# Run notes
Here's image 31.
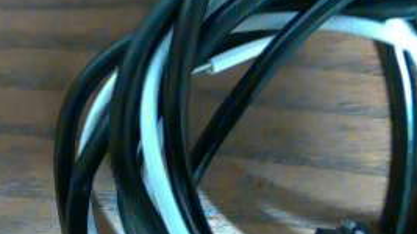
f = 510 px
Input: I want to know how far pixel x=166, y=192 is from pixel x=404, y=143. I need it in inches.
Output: 2.9
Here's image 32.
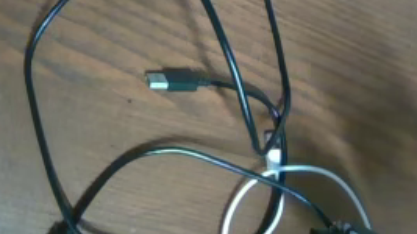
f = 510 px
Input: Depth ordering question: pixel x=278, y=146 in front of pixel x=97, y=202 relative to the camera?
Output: nope
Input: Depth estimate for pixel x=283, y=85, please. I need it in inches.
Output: 15.4
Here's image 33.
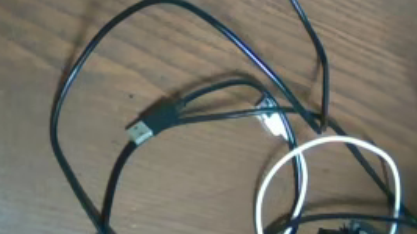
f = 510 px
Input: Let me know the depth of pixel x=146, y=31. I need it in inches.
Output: 13.3
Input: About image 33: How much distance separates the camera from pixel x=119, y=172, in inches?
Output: 12.8
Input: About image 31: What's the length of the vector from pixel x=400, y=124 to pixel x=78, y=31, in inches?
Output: 3.2
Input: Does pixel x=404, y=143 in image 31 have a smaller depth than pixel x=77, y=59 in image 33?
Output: yep
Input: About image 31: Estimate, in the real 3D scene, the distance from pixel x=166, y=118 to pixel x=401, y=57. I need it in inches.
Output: 2.8
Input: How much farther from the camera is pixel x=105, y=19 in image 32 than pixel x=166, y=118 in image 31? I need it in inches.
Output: 9.5
